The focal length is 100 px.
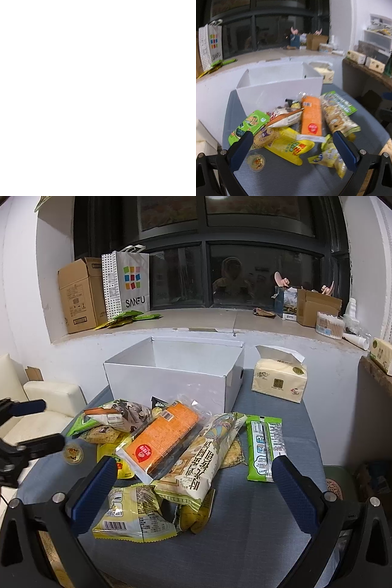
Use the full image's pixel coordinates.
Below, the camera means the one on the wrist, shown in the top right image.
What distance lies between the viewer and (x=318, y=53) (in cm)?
68.6

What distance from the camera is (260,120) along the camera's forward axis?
0.258 m

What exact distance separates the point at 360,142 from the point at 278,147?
0.252m

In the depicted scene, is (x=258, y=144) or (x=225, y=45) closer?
(x=258, y=144)

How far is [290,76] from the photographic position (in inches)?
19.54

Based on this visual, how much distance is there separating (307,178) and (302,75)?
1.522ft

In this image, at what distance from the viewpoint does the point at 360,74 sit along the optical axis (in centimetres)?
90.3

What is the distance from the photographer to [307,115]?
0.251m

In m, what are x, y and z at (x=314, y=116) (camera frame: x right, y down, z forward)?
(0.055, 0.050, 0.253)

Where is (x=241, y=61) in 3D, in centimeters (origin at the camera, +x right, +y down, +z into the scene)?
(-35.8, -25.6, 55.0)

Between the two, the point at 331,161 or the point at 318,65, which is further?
the point at 318,65

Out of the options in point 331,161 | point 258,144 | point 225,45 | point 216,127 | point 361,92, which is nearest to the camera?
point 331,161

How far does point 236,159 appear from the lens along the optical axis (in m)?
0.058

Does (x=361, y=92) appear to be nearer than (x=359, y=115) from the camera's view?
No

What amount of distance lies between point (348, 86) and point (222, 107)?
1166 mm

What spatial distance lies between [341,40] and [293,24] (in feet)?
1.861

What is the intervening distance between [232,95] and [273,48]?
2.442 feet

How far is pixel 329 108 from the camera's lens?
0.904ft

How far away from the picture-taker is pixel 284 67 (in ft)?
1.515

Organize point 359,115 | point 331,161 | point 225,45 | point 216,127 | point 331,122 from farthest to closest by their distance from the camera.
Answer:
point 225,45 > point 216,127 > point 359,115 > point 331,122 > point 331,161

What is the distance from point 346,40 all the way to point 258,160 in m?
0.985

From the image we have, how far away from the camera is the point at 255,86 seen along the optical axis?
265mm

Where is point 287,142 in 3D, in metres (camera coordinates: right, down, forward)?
(-0.017, 0.110, 0.222)
